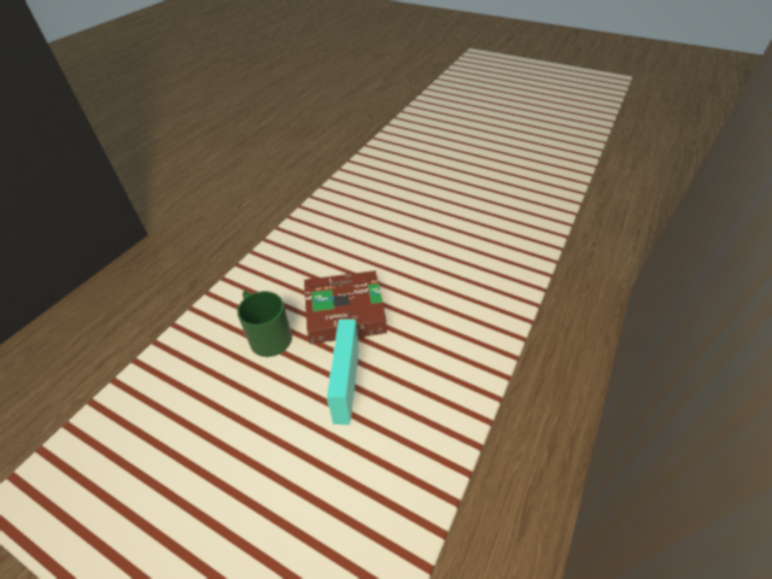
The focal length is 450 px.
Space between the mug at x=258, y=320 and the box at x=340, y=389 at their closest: 9 cm
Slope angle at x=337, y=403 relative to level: 90°
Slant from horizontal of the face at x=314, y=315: 0°
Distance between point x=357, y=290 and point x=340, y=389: 22 cm
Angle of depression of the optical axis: 47°
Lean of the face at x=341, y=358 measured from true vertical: 90°
